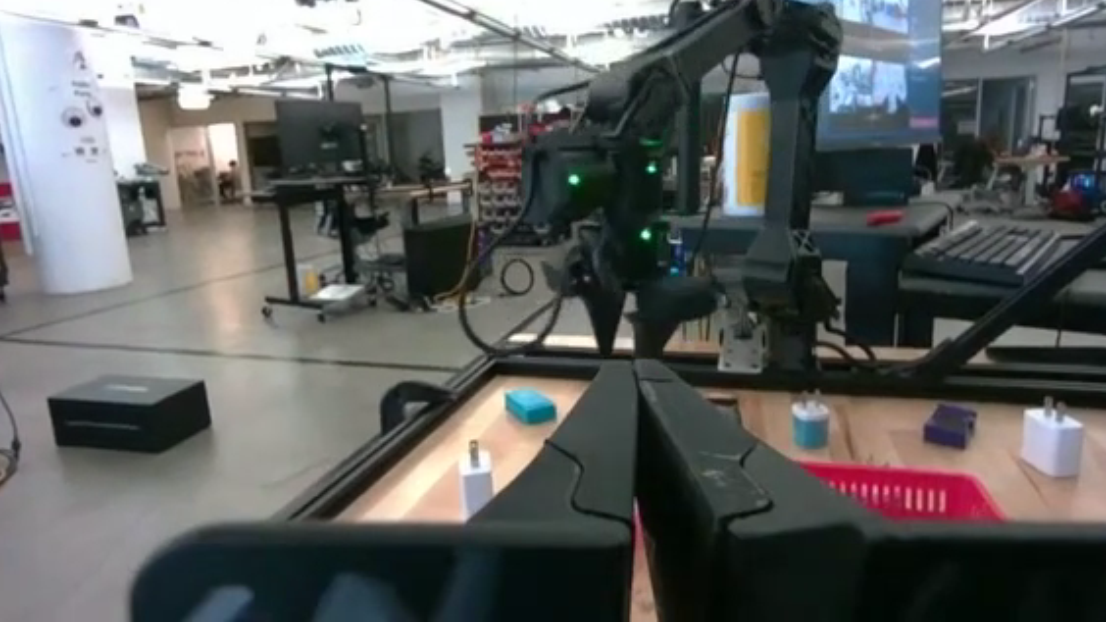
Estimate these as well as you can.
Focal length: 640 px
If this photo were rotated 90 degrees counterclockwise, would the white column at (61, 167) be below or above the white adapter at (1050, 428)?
Below

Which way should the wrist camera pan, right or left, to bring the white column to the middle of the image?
Left

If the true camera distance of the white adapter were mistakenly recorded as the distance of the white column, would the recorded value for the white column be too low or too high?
Too low

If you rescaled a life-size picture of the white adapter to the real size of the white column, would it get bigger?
Yes

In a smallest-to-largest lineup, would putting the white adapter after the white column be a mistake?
Yes

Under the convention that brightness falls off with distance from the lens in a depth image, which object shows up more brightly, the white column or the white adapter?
The white adapter

